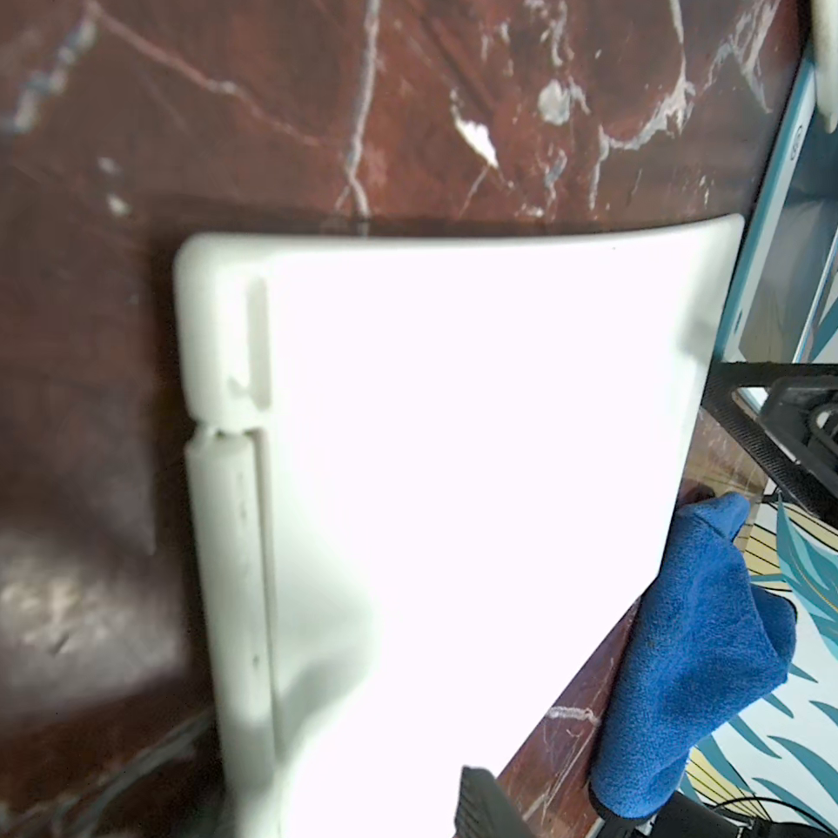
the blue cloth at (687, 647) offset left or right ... right 17.1 centimeters
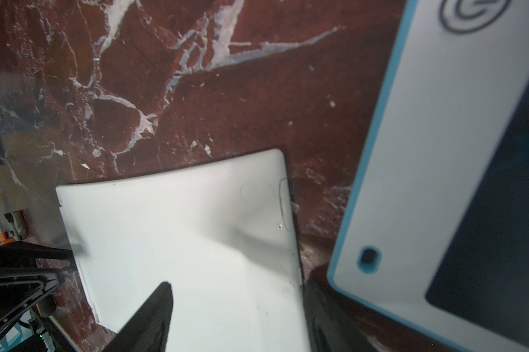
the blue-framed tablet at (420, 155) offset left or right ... right 5.6 centimeters
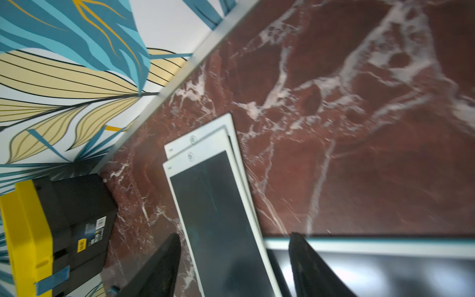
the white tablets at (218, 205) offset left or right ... left 2.5 centimeters
